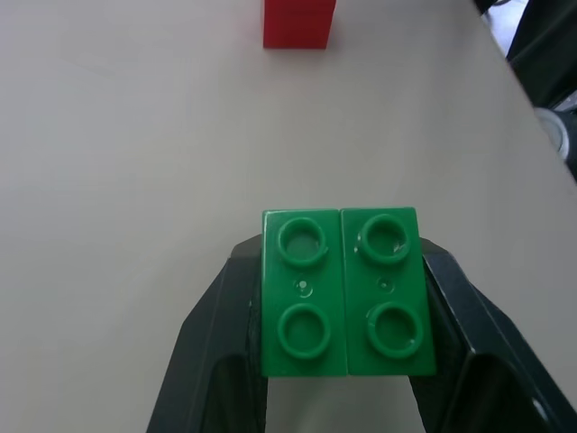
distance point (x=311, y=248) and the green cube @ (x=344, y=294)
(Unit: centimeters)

roughly 1.2 cm

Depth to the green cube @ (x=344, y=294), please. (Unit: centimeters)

Close to 7.2 cm.

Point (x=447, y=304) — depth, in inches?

About 2.6 in from the camera.

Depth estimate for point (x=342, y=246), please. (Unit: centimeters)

Estimated at 7.5 cm.

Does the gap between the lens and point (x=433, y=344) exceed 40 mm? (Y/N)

Y.

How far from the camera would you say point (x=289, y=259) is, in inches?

Close to 2.9 in.

